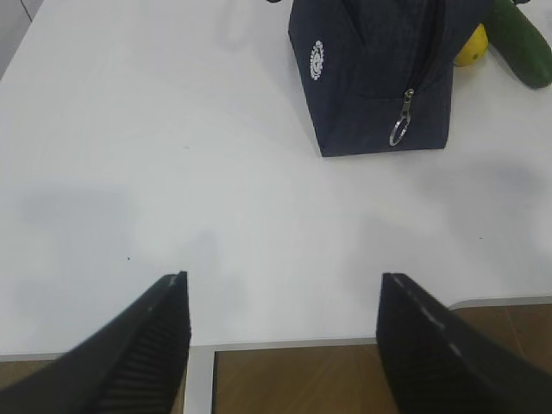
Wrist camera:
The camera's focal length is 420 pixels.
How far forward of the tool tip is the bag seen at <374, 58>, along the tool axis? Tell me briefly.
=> About 244 millimetres, forward only.
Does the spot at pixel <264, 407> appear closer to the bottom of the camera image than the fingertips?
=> Yes.
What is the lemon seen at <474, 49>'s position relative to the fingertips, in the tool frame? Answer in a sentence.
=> That's 211 millimetres right, 51 millimetres up and 389 millimetres forward.
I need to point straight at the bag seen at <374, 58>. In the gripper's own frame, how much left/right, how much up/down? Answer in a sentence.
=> In gripper coordinates, pointing the fingers straight at the bag seen at <374, 58> calls for a shift of 72 millimetres right and 52 millimetres up.
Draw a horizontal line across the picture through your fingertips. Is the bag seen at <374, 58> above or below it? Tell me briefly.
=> In the picture, the bag seen at <374, 58> is above the fingertips.
